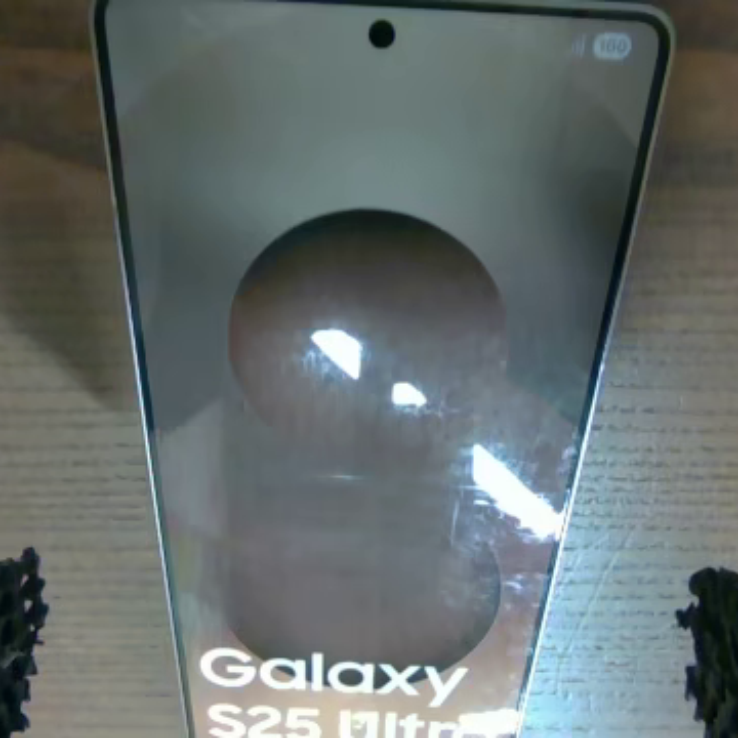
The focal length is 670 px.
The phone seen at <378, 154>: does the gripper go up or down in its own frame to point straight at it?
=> Up
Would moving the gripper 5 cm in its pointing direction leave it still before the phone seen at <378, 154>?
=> No
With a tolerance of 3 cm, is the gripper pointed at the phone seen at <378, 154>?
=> No
